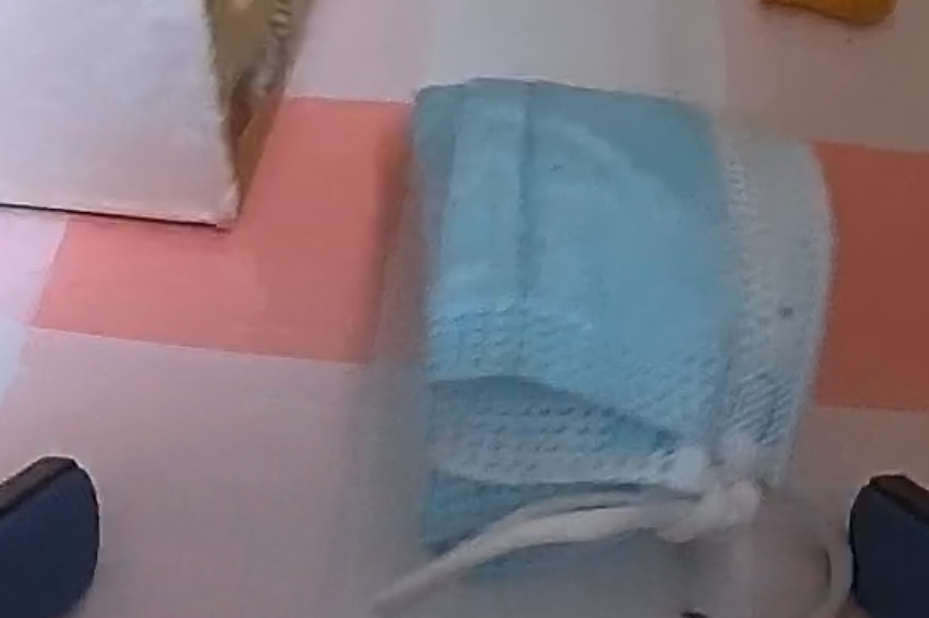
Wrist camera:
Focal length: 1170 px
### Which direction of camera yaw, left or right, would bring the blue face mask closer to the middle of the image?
right

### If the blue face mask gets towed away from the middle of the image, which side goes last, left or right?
left

